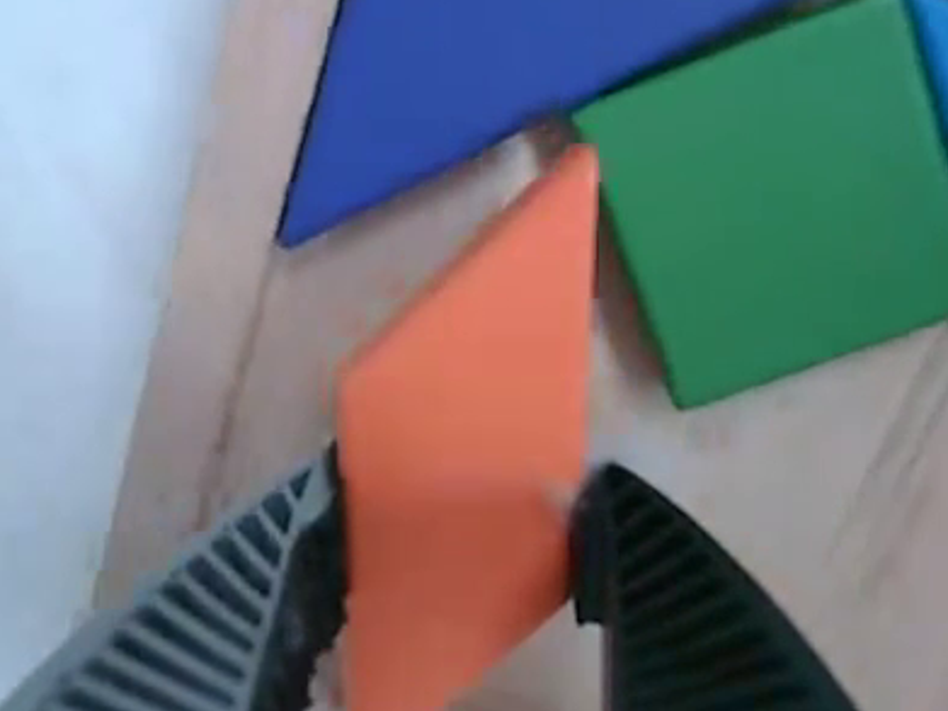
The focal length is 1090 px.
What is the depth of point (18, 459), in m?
0.136
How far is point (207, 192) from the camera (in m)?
0.120
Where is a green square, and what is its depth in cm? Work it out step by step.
Pixel: (774, 175)
Edge pixels: (625, 257), (943, 144)
Apparent size = sqrt((943 - 625)^2 + (257 - 144)^2) = 337 px
Physical size ≈ 3.3 cm
Distance = focal length * physical size / apparent size = 1090 * 3.3 / 337 = 10.7 cm
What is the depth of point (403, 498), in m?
0.116
